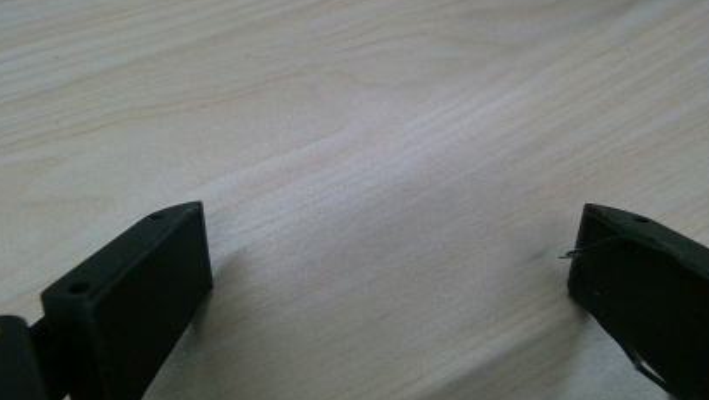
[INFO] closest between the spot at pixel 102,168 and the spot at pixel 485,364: the spot at pixel 485,364
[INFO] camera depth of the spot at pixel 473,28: 14.0 cm
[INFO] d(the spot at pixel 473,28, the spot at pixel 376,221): 8.7 cm
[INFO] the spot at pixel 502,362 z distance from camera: 9.1 cm
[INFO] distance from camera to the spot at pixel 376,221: 10.7 cm
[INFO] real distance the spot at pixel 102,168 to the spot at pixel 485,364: 12.3 cm
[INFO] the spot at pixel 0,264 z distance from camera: 10.2 cm
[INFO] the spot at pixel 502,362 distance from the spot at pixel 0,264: 13.5 cm
